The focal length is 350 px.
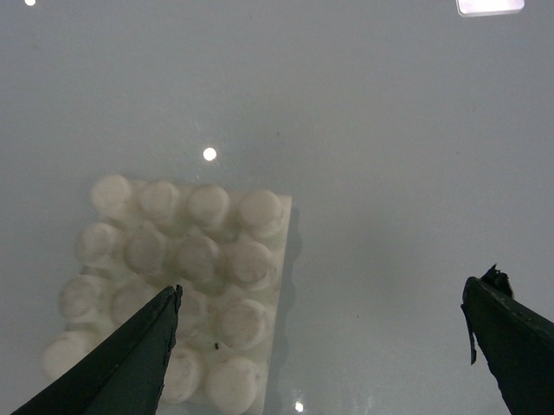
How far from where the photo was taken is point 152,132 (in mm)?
258

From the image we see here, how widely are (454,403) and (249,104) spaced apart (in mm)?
231

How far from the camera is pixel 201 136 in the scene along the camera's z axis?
0.831 feet

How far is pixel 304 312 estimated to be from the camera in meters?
0.213

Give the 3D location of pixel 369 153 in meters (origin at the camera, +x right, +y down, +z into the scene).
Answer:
(0.063, -0.040, 0.236)

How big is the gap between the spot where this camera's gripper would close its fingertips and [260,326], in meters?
0.097

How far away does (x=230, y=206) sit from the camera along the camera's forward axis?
0.690 ft

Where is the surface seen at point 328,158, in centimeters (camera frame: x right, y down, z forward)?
(3.5, -3.7, 23.8)

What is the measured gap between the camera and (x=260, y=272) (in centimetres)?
19.3

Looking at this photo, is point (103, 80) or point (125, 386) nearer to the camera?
point (125, 386)

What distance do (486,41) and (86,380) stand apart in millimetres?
308

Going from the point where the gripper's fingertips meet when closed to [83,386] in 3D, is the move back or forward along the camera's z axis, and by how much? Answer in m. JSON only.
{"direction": "back", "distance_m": 0.036}

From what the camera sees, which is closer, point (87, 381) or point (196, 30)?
point (87, 381)

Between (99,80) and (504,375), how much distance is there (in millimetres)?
314

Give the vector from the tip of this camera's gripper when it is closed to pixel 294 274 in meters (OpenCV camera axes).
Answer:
(0.003, 0.018, 0.120)

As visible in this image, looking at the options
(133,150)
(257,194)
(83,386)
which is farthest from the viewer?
(133,150)

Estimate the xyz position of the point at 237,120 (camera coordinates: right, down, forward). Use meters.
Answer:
(-0.029, -0.067, 0.254)

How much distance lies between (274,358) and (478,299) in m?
0.144

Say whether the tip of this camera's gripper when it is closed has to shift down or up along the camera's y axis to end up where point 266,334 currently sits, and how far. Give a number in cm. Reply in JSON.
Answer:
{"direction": "down", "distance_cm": 4.7}

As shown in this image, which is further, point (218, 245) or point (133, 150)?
point (133, 150)

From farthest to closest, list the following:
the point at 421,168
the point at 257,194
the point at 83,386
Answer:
the point at 421,168 > the point at 257,194 > the point at 83,386

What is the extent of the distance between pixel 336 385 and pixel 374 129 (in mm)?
168

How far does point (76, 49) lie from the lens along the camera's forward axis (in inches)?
11.34

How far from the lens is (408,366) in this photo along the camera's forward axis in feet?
0.650

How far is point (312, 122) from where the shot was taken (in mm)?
247

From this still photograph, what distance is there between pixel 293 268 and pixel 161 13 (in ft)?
0.791

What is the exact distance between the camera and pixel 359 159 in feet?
0.773
